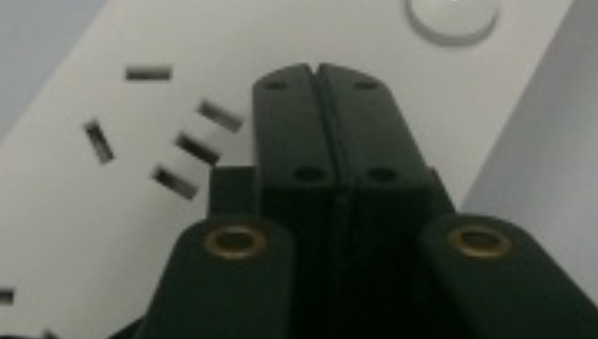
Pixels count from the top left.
Query: What's the distance from my viewpoint to the surface at (55, 18) (m)? Answer in JSON.
Result: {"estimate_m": 0.16}
Query: Say which is more distant from the camera: the surface at (274, 144) or the surface at (516, 41). Answer in JSON.
Result: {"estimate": "surface at (516, 41)"}
Query: Camera-to-power strip seen at (293, 51) range (m)? Answer in JSON.
Result: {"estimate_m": 0.12}
Query: Compare the surface at (592, 51) with the surface at (403, 314): which one is closer to the camera? Answer in JSON.
Result: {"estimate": "surface at (403, 314)"}
Query: Relative to the camera, is the surface at (523, 18) nearer than the surface at (24, 74)? Answer in JSON.
Result: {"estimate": true}
